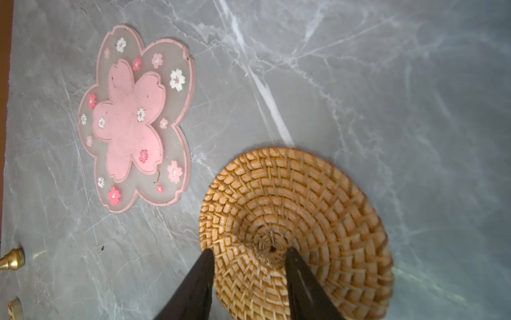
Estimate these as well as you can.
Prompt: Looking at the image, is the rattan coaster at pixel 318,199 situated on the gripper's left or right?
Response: The rattan coaster at pixel 318,199? right.

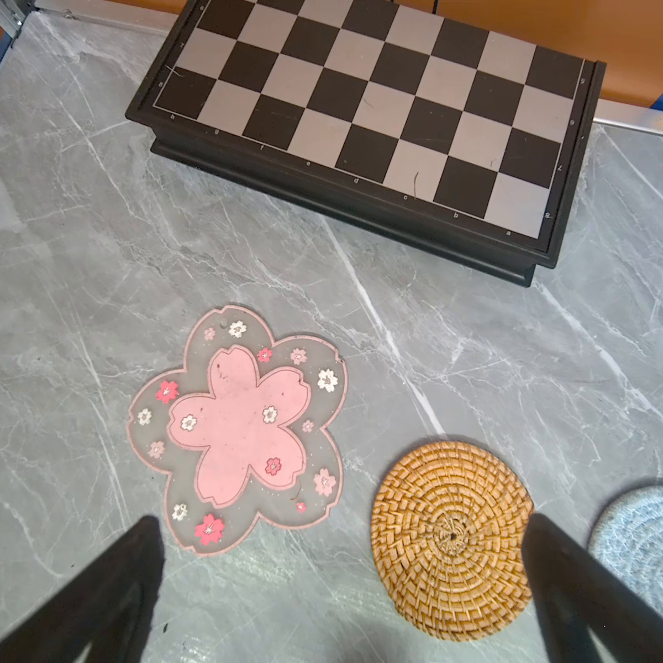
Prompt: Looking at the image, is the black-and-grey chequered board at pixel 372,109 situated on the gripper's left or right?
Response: The black-and-grey chequered board at pixel 372,109? right.

